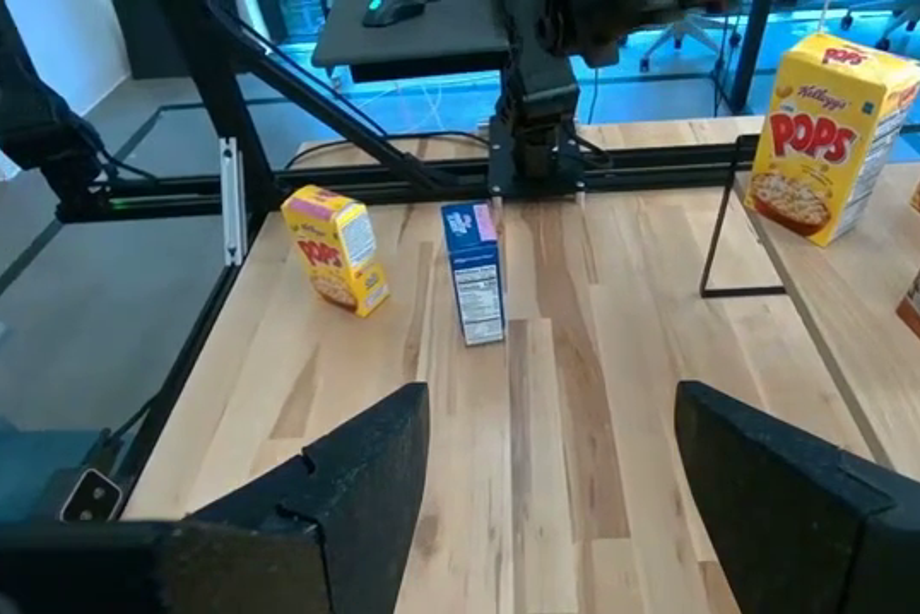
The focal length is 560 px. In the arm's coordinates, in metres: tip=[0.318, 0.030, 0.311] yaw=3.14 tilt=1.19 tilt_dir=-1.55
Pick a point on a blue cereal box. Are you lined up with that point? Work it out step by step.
Blue cereal box: at (467, 216)
Spot straight below the gripper: below the picture
Gap right in the picture ~ -0.057 m
Gap up in the picture ~ 0.357 m
Picture right, in the arm's axes = (cos(yaw), sin(yaw)) = (cos(3.14), sin(3.14)) = (-1.000, 0.002)
Picture up, in the arm's axes = (-sin(yaw), cos(yaw)) = (-0.002, -1.000)
Move = gap right * picture right + gap up * picture up = -0.057 * (-1.000, 0.002) + 0.357 * (-0.002, -1.000) = (0.056, -0.357) m
Target = tip + move = (0.318, 0.030) + (0.056, -0.357) = (0.374, -0.327) m
Distance to move = sqrt(0.056**2 + (-0.357)**2) = 0.361 m
Lined up (within 0.02 m)? 0.361 >= 0.02, so no
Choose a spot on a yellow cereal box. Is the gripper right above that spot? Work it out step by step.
Yellow cereal box: at (847, 86)
Spot straight below the gripper: below the picture
Gap right in the picture ~ 0.194 m
Gap up in the picture ~ 0.270 m
Picture right, in the arm's axes = (cos(yaw), sin(yaw)) = (cos(3.14), sin(3.14)) = (-1.000, 0.002)
Picture up, in the arm's axes = (-sin(yaw), cos(yaw)) = (-0.002, -1.000)
Move = gap right * picture right + gap up * picture up = 0.194 * (-1.000, 0.002) + 0.270 * (-0.002, -1.000) = (-0.195, -0.270) m
Target = tip + move = (0.318, 0.030) + (-0.195, -0.270) = (0.123, -0.240) m
Distance to move = sqrt((-0.195)**2 + (-0.270)**2) = 0.333 m
Lined up (within 0.02 m)? 0.333 >= 0.02, so no
